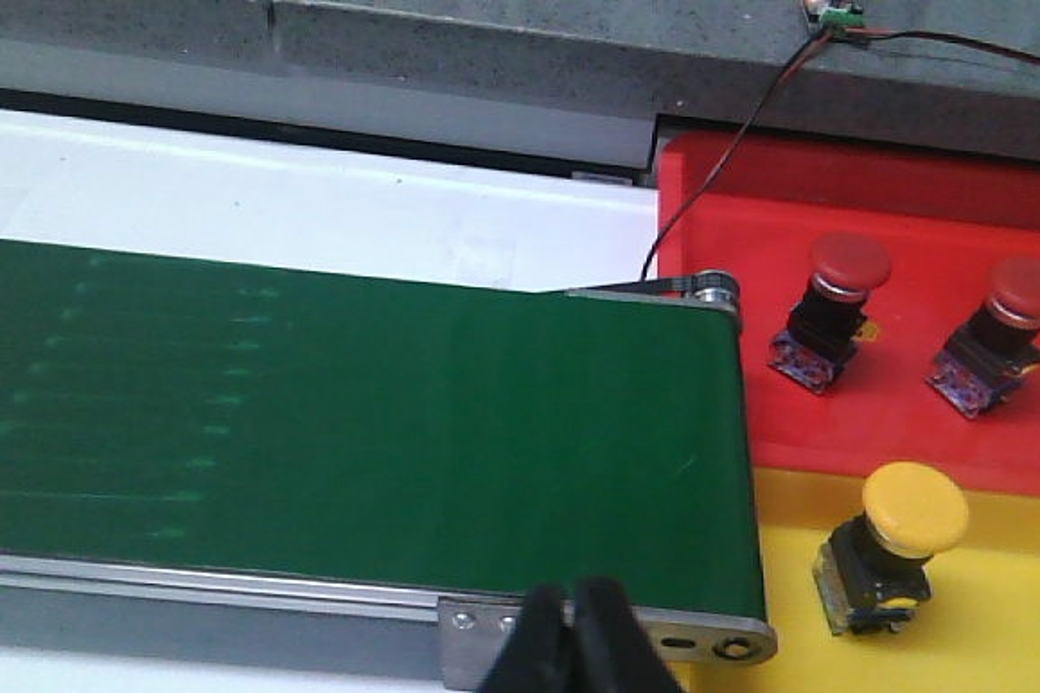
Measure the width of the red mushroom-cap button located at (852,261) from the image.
1.4 inches
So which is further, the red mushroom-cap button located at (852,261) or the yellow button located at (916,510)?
the red mushroom-cap button
